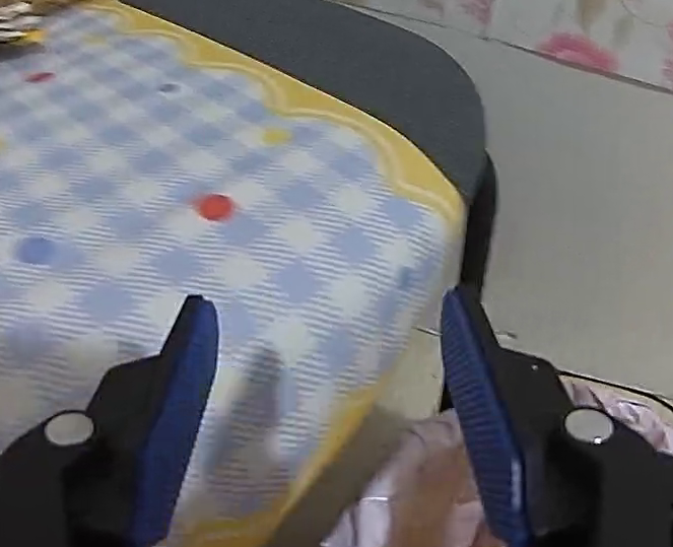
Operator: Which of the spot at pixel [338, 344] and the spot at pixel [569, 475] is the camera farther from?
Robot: The spot at pixel [338, 344].
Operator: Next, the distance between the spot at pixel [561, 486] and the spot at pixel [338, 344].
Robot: Roughly 15.9 centimetres.
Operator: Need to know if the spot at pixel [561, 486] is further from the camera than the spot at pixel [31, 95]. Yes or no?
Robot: No.
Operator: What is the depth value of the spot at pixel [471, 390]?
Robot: Roughly 10.2 centimetres.
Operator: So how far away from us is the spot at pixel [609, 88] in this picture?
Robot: Roughly 52.6 centimetres.
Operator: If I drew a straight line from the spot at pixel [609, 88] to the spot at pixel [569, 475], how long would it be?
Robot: Roughly 53.9 centimetres.
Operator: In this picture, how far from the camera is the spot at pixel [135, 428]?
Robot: Roughly 8.3 centimetres.
